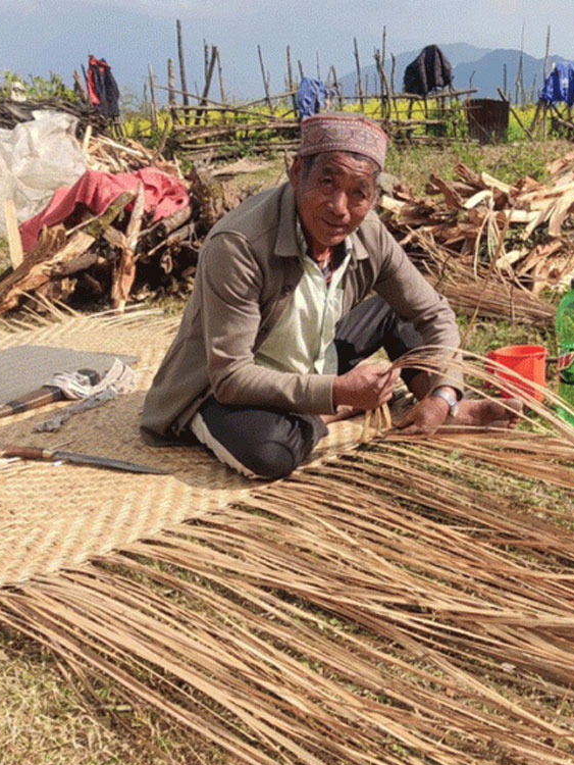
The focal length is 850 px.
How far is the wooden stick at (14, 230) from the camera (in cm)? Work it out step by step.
Opposite edges: (8, 199), (18, 267)
Physical size ≈ 38.3 cm
Apparent size = sqrt((18 - 8)^2 + (267 - 199)^2) = 69 px
Depth = focal length * physical size / apparent size = 850 * 38.3 / 69 = 471.8 cm
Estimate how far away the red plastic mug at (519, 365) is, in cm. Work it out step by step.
Opposite edges: (487, 356), (546, 356)
Physical size ≈ 19.4 cm
Apparent size = 546 - 487 = 59 px
Depth = focal length * physical size / apparent size = 850 * 19.4 / 59 = 279.5 cm
